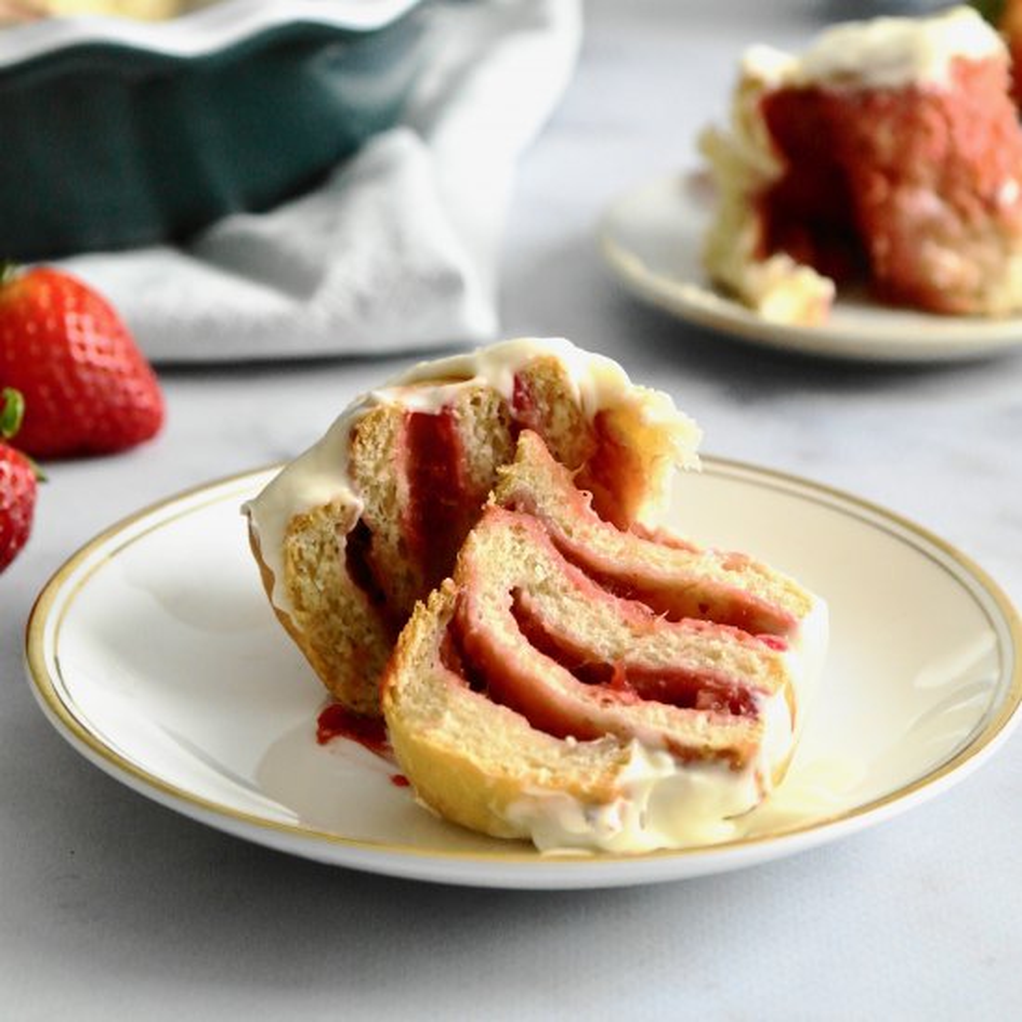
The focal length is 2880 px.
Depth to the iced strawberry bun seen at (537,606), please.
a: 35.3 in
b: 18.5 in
b
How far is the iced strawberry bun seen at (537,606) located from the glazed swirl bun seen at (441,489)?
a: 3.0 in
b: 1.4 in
b
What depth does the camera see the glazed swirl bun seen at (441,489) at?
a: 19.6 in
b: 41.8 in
a
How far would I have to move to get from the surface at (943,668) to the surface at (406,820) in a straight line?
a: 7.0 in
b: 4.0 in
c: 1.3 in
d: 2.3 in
b
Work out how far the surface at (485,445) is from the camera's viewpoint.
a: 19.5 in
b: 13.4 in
a
